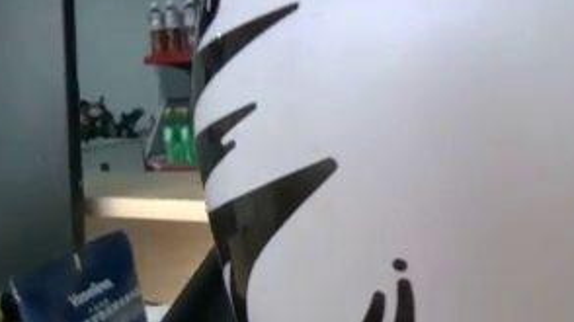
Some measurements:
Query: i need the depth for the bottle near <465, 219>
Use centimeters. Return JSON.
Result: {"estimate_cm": 6}
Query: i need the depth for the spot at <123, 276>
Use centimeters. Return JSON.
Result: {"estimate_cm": 39}
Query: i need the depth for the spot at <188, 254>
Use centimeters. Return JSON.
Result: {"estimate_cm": 77}
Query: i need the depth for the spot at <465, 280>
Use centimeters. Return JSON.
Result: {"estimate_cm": 6}
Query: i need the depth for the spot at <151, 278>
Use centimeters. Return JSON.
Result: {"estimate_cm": 80}
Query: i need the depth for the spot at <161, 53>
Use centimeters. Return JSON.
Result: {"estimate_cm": 231}
